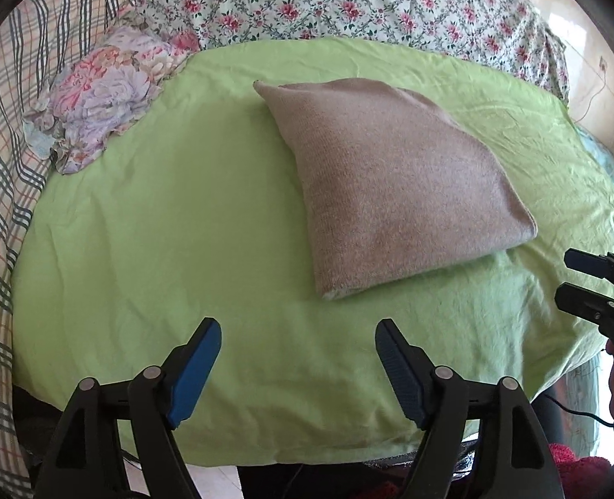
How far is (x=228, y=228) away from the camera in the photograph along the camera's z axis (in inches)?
8.37

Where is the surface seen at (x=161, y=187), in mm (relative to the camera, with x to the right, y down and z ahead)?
(-168, -73, 251)

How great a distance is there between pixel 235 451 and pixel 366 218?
0.18 metres

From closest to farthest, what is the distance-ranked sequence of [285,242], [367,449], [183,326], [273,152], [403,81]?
[367,449] → [183,326] → [285,242] → [273,152] → [403,81]

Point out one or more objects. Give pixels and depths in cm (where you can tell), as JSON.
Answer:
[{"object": "crumpled floral cloth", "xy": [103, 95]}, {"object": "light green sheet", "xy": [160, 234], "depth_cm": 21.2}, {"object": "plaid blanket", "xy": [1, 164]}, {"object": "floral bedspread", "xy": [344, 10]}, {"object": "beige knitted garment", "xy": [388, 181], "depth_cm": 17.2}]

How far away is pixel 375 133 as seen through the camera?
0.646 ft

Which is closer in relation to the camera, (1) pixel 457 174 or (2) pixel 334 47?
(1) pixel 457 174

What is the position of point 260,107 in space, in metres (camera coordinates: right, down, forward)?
(-0.070, -0.221, 0.340)

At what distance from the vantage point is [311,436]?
127mm

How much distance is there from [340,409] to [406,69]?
0.61 metres

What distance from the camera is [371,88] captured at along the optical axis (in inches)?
11.09

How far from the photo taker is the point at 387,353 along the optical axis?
0.312 ft

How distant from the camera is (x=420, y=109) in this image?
24.5 centimetres

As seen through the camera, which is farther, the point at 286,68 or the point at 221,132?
the point at 286,68

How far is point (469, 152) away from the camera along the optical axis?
0.674 feet

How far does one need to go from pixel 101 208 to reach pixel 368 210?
316 millimetres

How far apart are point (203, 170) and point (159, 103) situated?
0.31 meters

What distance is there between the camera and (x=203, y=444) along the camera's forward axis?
12.0 centimetres
